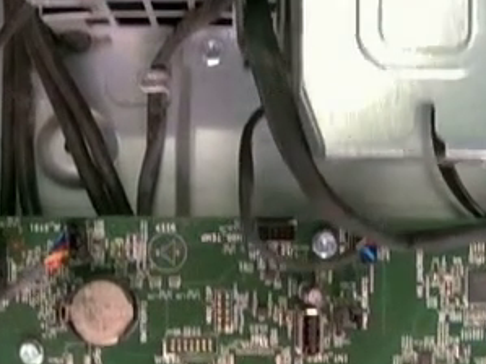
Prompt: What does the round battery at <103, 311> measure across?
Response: About 2.1cm.

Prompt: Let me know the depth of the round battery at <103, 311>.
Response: About 20.3cm.

